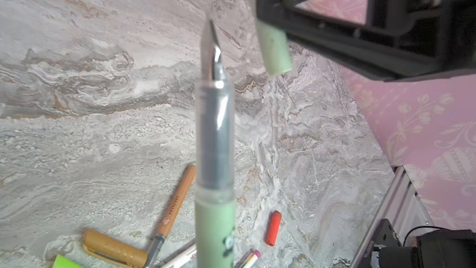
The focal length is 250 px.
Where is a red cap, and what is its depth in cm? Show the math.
Location: (275, 222)
Opposite edges: (269, 245), (277, 211)
Size in pixels = √((277 - 269)² + (245 - 211)²) = 35 px
Actual size ≈ 4.3 cm
Depth = focal length × actual size / size in pixels = 250 × 4.3 / 35 = 30.7 cm
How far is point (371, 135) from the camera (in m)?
0.604
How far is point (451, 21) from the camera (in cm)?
9.3
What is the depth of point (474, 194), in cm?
57.3
